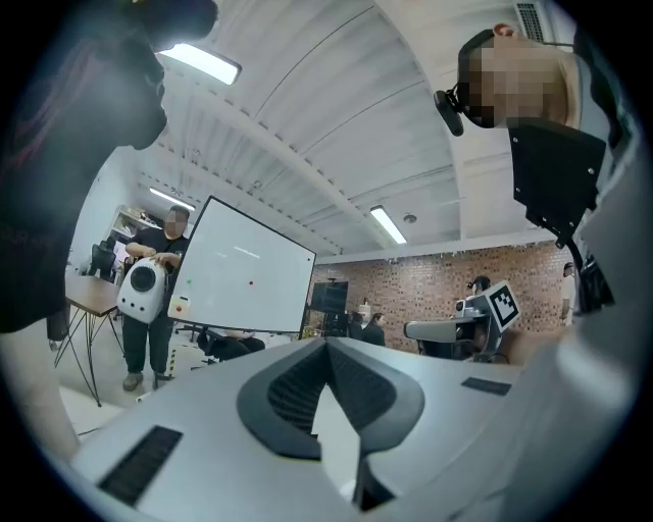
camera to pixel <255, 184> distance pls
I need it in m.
2.84 metres
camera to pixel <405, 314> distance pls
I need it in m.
3.35 metres
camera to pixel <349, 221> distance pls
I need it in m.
3.80 metres
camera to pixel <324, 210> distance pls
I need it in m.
3.49 metres
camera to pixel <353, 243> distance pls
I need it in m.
4.92 metres
